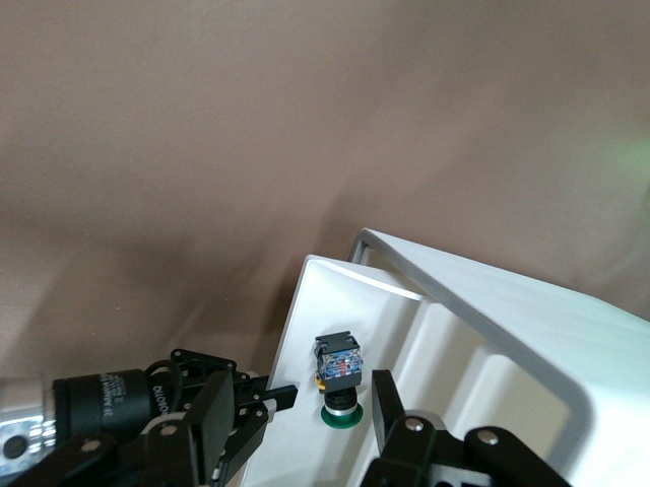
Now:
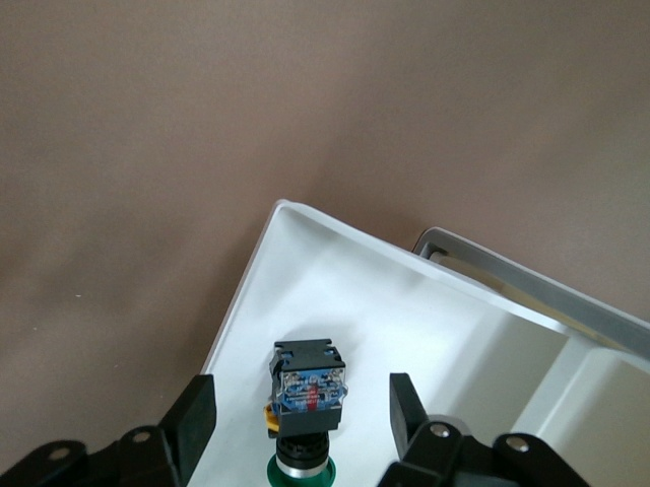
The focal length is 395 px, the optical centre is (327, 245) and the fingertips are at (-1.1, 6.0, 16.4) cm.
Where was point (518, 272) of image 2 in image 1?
[399, 257]
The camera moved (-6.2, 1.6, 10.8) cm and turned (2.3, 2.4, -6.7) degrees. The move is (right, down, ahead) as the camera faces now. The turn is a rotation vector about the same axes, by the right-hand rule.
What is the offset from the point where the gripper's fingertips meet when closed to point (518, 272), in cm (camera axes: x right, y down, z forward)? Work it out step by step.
Match in image 1: (399, 257)
Lens distortion: small
Without the rotation = (399, 257) rotated by (-2.3, -2.4, 6.7) degrees = (379, 280)
Parallax in x = 379 - 518 = -139 px
Pixels from centre = 379 - 327 = 52 px
Depth = (focal length · move right - pixels from centre · move ahead) / parallax = (395 · (-6.2) - 52 · 10.8) / (-139) = (-2449 - 561.6) / (-139) = -3010.6 / (-139) = 21.7 cm
Right of the camera = (x - centre x) · depth / focal length = (518 - 327) · 21.7 / 395 = 10.5 cm
Down from the camera = (y - centre y) · depth / focal length = (272 - 245) · 21.7 / 395 = 1.5 cm
From the fingertips = (right, down, depth) - fingertips = (10.5, 1.5, 21.7) - (-1.1, 6.0, 16.4) = (11.6, -4.5, 5.3) cm
Between the fingers? no
